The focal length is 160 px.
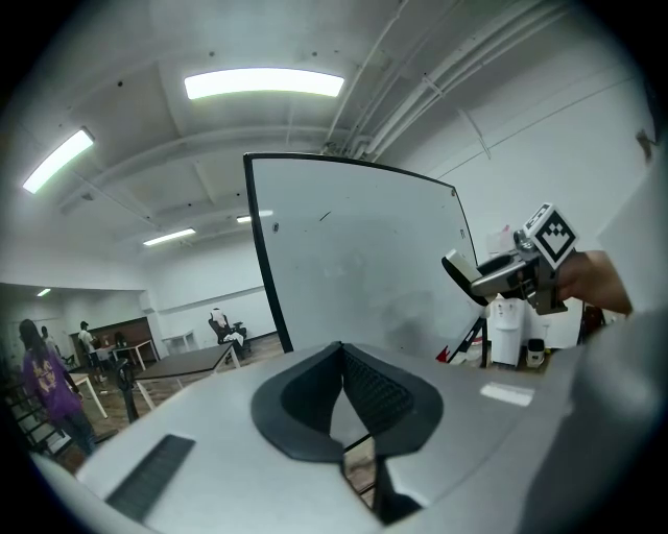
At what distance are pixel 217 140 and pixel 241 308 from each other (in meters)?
3.893

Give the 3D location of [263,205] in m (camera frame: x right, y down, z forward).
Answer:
(-0.167, -0.139, 0.335)

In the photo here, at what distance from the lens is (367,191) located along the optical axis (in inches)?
19.05

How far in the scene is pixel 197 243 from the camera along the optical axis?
3.681m

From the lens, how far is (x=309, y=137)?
209.9 centimetres

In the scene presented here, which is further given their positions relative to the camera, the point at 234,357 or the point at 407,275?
the point at 234,357

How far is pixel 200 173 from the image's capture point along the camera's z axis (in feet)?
6.496

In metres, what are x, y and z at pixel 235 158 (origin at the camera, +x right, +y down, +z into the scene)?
(-1.661, -1.791, 2.058)

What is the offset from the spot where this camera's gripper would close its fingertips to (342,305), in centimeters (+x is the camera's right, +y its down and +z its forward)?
(1.0, 4.6, 27.9)

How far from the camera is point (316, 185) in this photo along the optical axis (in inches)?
15.89

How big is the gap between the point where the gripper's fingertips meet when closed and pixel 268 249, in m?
0.283

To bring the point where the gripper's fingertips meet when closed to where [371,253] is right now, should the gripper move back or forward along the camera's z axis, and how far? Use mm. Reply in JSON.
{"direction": "forward", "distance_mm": 341}

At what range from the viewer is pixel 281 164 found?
0.366 metres

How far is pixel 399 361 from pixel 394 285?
42.4cm

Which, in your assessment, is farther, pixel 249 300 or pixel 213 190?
pixel 249 300

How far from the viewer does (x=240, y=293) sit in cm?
396.9

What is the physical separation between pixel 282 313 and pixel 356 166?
1.645ft

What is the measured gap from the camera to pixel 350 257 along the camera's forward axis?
1.370ft

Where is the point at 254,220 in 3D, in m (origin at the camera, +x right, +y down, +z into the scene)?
(-0.181, -0.101, 0.322)

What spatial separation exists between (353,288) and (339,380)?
315 millimetres

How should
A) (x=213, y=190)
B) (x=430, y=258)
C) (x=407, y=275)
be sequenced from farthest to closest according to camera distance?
(x=213, y=190), (x=430, y=258), (x=407, y=275)

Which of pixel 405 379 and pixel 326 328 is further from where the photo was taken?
pixel 326 328

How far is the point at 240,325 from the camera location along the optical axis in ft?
12.284

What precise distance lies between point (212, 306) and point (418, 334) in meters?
4.889

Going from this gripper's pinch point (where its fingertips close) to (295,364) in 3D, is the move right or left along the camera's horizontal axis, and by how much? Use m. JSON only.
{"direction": "left", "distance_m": 0.030}

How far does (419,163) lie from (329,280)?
2401 mm

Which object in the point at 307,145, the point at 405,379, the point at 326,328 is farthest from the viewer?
the point at 307,145
